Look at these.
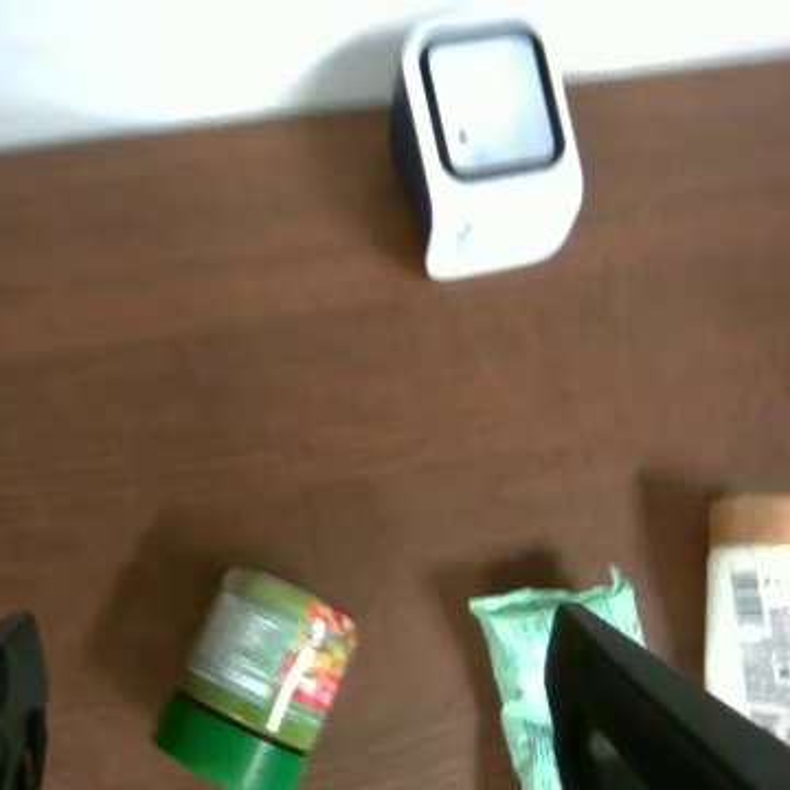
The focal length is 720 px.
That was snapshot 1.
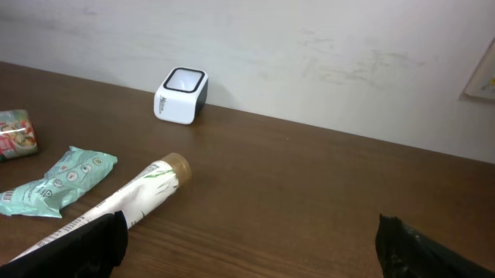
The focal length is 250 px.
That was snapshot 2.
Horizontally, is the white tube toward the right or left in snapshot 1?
right
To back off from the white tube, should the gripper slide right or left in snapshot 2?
right
